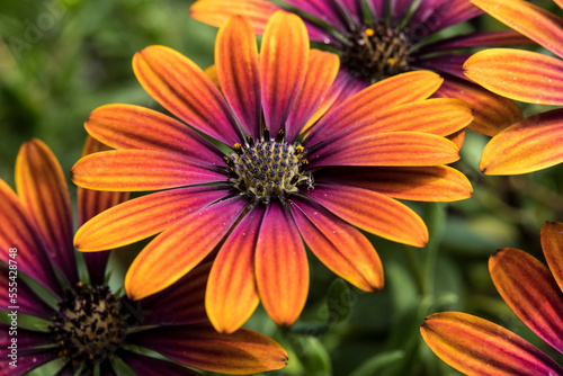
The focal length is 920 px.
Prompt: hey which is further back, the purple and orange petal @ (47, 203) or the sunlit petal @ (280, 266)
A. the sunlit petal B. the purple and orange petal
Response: B

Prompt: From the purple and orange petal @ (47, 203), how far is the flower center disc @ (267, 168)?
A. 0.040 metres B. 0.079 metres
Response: A

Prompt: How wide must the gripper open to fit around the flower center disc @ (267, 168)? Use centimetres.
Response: 1.5 centimetres

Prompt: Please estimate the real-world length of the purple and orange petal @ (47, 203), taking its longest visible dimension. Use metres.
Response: 0.026 metres

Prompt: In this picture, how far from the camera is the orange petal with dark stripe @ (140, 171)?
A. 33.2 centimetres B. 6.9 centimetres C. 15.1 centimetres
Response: C

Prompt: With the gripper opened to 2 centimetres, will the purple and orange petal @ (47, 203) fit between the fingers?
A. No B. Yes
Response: B

